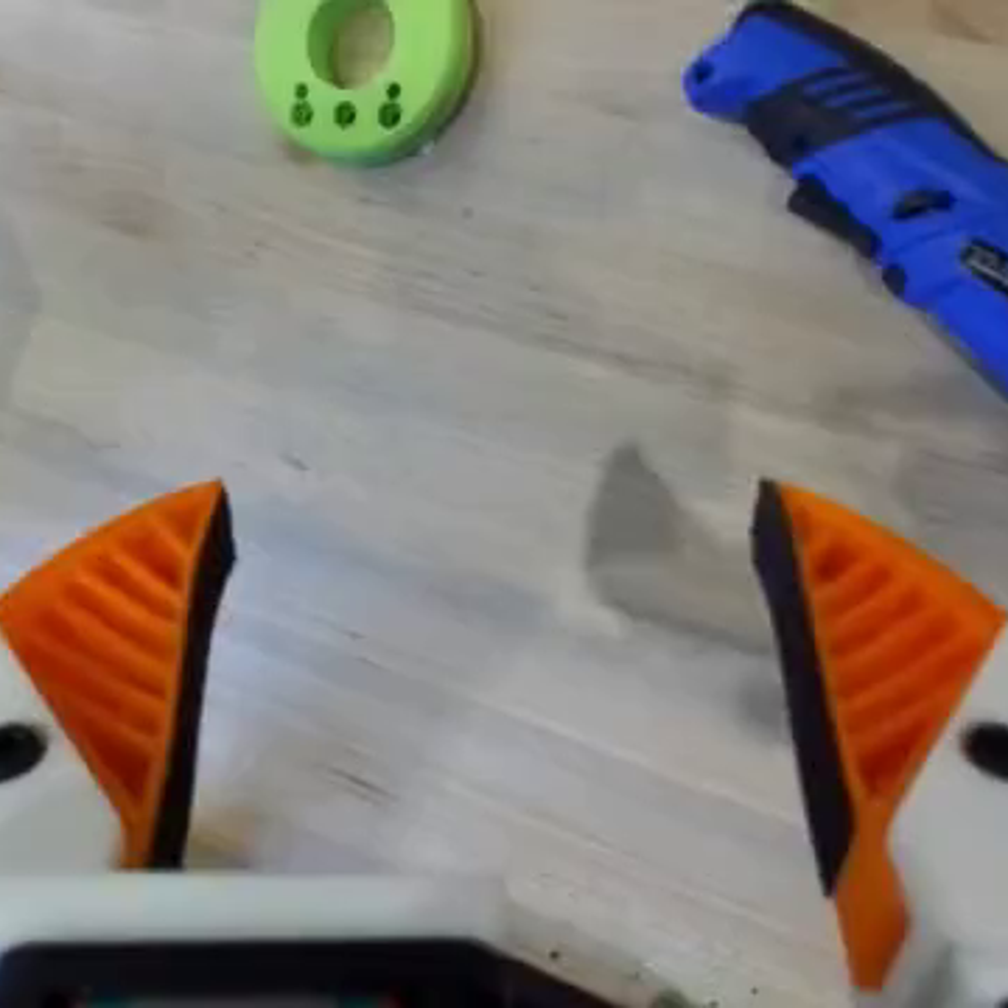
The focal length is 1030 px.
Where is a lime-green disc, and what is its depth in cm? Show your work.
Pixel: (362, 124)
Endpoints: (259, 82), (469, 82)
Size in the image = 469 - 259 = 210 px
Actual size ≈ 8.6 cm
Distance = focal length × actual size / size in the image = 1030 × 8.6 / 210 = 42.2 cm
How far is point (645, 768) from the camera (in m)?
0.401
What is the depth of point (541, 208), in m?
0.398
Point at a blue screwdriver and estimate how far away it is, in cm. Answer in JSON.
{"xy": [911, 191], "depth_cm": 32.0}
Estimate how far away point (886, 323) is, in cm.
36.2
